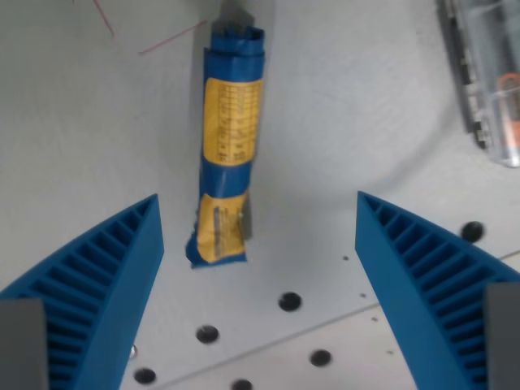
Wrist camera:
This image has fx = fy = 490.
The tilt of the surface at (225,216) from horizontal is 9°.
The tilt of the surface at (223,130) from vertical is 67°.
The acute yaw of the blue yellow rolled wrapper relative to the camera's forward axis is 8°.
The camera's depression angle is 65°.
